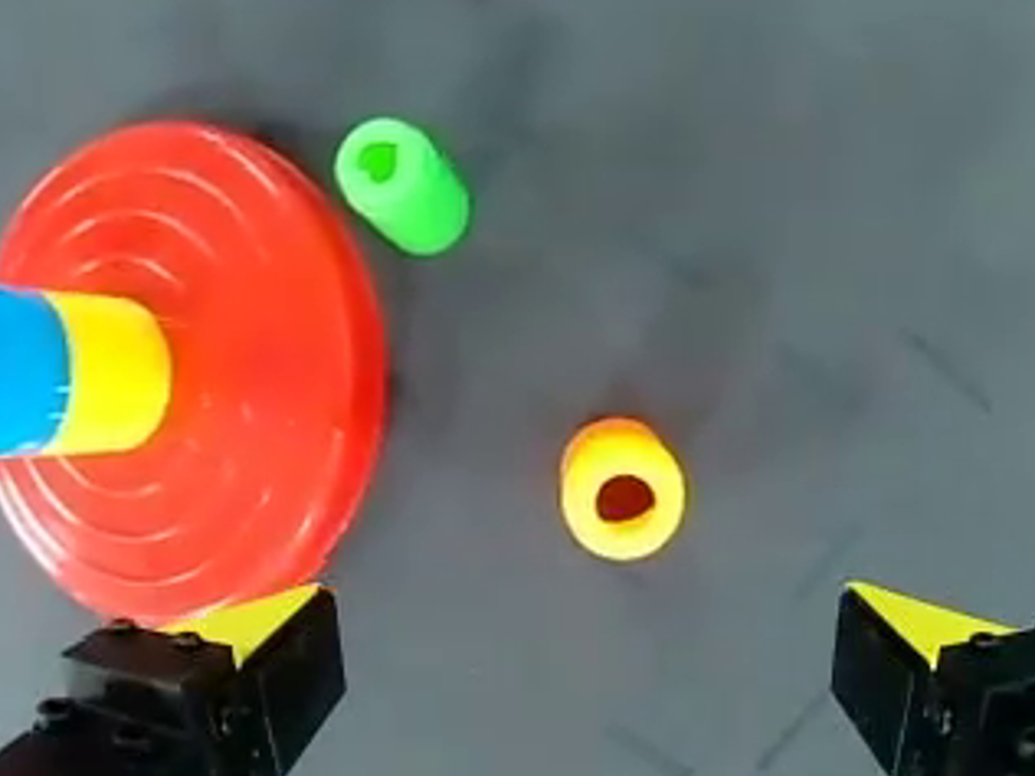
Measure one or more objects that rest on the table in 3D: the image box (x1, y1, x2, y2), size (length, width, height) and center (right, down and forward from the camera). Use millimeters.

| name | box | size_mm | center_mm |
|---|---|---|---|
| orange cylinder | [560, 416, 685, 560] | [28, 26, 53] | [26, 23, 178] |
| green cylinder | [334, 118, 468, 255] | [27, 25, 51] | [-29, -53, 184] |

